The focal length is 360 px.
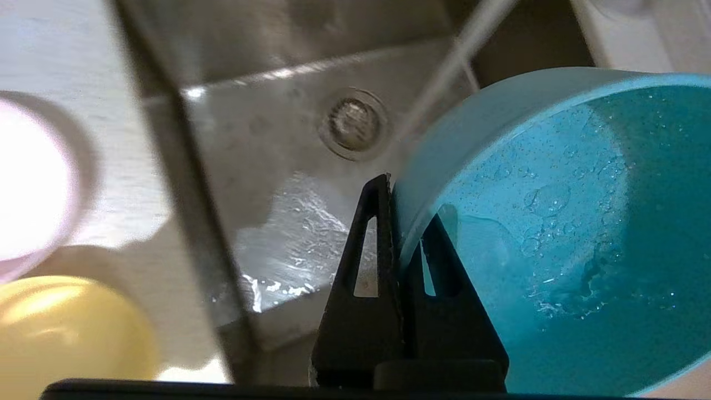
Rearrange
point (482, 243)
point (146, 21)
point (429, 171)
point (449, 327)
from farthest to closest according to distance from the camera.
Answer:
point (146, 21) > point (482, 243) > point (429, 171) > point (449, 327)

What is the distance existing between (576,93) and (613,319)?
4.26 inches

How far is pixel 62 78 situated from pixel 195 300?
20.4 centimetres

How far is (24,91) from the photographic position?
0.272 meters

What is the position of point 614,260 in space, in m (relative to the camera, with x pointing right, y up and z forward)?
(0.110, -0.024, 0.154)

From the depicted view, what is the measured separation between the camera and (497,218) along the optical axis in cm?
16.1

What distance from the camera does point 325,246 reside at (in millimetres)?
535

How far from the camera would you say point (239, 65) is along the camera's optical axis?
1.602 feet

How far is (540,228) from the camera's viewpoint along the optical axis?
6.30 inches

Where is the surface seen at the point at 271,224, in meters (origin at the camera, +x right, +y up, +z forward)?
(-0.123, -0.030, 0.519)

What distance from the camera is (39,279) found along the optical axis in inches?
8.82

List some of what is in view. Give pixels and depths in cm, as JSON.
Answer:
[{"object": "pink bowl", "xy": [28, 183], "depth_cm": 25.8}, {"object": "light blue bowl", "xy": [555, 222], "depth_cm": 15.8}]

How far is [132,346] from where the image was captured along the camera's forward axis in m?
0.254

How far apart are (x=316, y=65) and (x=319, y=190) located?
0.194 m

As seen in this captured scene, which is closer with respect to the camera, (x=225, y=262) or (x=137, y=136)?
(x=137, y=136)

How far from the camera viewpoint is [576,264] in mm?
160

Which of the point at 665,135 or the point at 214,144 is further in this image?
the point at 214,144

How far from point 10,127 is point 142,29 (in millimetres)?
159
